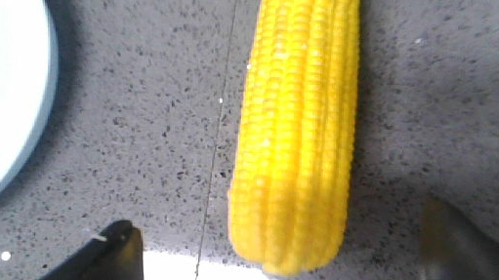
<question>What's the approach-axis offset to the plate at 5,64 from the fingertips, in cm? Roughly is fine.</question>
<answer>17 cm.</answer>
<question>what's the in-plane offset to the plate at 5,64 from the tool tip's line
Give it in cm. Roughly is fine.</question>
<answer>Left by 16 cm and up by 0 cm.</answer>
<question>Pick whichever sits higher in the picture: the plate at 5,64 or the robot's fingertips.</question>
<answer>The plate at 5,64.</answer>
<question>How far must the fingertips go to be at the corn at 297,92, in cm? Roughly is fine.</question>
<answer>9 cm.</answer>
